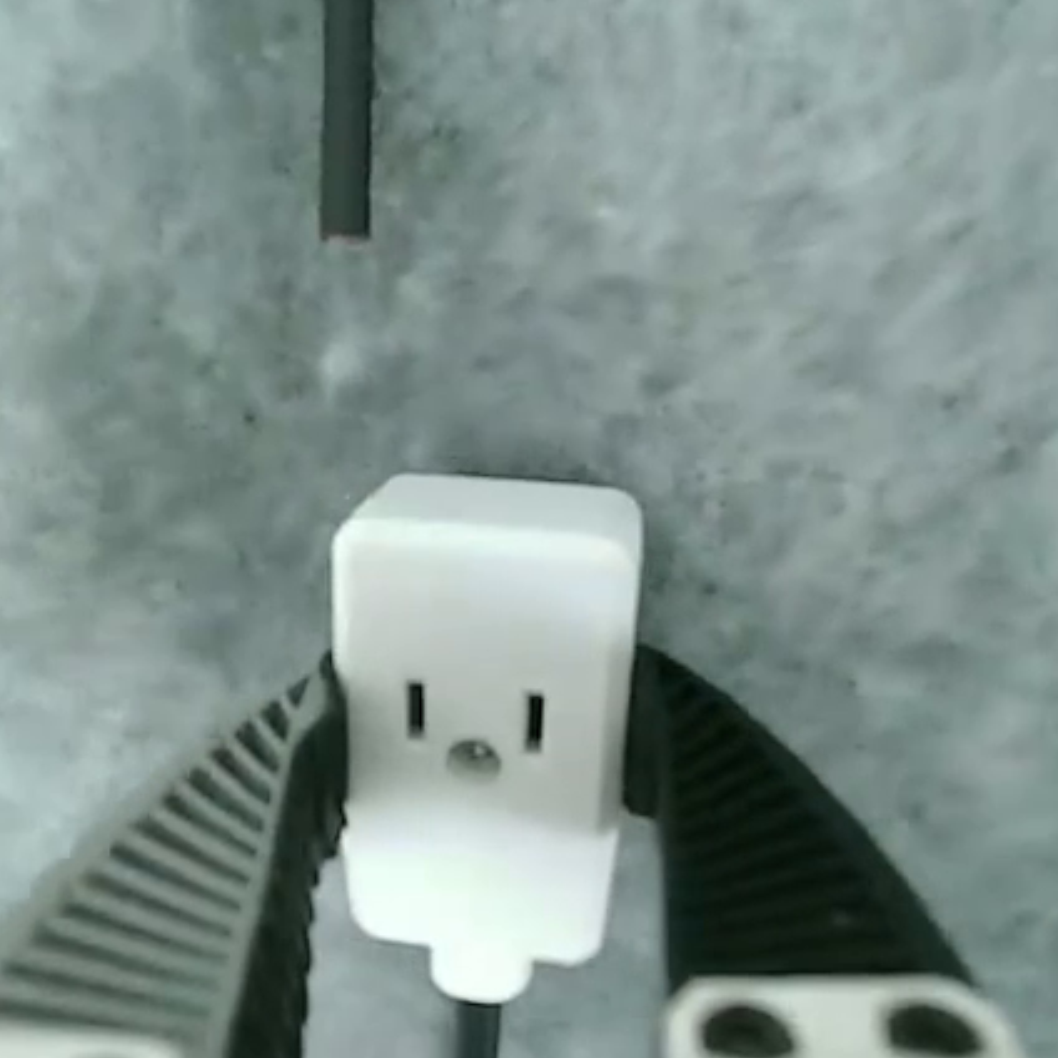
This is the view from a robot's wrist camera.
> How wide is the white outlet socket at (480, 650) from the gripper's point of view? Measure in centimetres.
2.8 centimetres, roughly.
